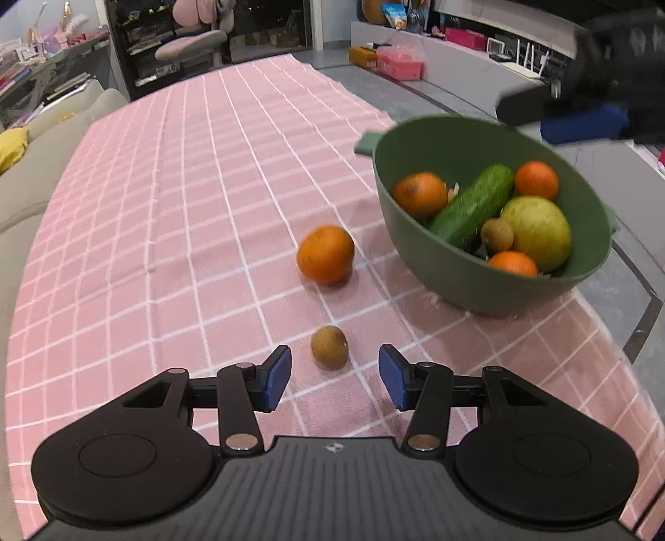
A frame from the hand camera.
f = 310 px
A curtain drawn sideways across the camera's view hides the cucumber sooner than the orange near (325, 254). Was it drawn from the right or left?
Right
If the small brown fruit near (330, 346) got shoved toward the cucumber, would it move to the right from the camera's view?
Yes
Which way should the green bowl near (490, 291) slide to reach the farther side edge of the photo, right or left?
Left
If a wiper moved leftward across the whole photo, which would it pass later, the big yellow-green fruit near (536, 232) or the small brown fruit near (330, 346)?
The small brown fruit
